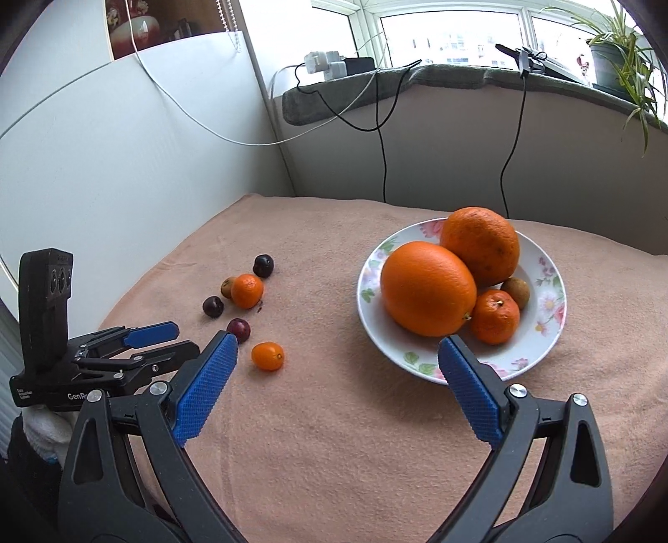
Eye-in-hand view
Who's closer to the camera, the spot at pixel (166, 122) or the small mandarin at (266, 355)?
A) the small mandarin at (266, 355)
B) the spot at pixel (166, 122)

A

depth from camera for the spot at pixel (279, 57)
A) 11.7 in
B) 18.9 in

B

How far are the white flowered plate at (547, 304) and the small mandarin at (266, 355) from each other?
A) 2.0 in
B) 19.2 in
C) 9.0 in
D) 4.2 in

C

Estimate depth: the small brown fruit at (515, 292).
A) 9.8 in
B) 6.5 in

B

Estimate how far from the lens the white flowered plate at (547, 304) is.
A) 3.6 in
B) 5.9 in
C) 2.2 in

B

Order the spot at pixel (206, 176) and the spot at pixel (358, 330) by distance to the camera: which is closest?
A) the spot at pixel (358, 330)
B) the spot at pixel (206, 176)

A

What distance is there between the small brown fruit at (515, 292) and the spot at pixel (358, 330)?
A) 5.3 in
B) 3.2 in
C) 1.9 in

A

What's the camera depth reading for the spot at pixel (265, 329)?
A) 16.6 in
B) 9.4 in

B

